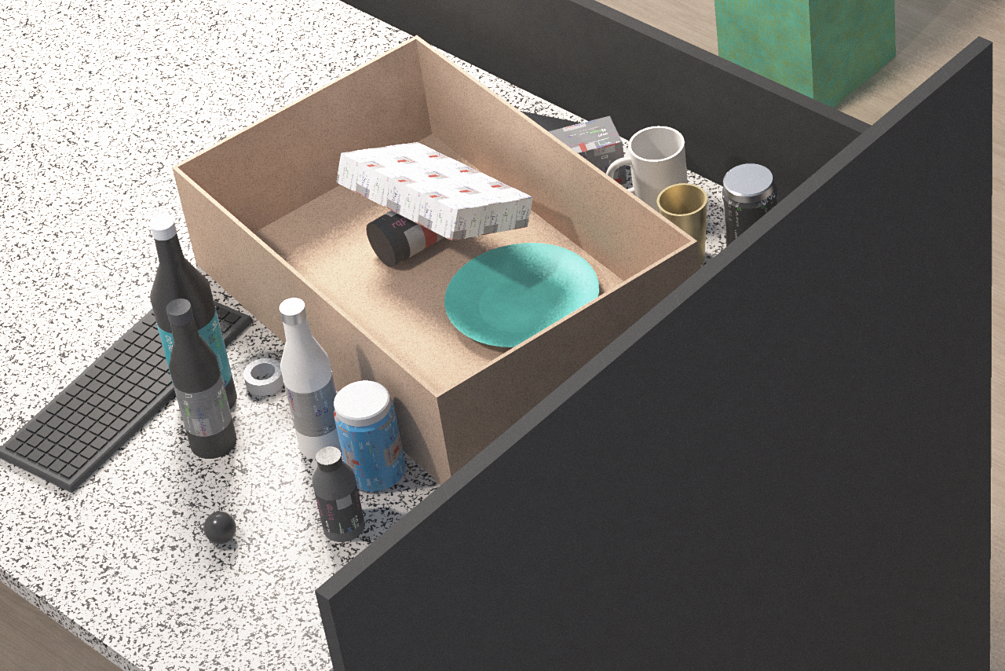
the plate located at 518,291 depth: 12.0 ft.
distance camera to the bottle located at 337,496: 10.9 ft.
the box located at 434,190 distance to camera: 11.8 ft.
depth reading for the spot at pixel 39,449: 11.6 ft.
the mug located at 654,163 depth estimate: 12.1 ft.
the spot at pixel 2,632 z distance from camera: 14.8 ft.
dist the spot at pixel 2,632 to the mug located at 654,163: 4.9 ft.
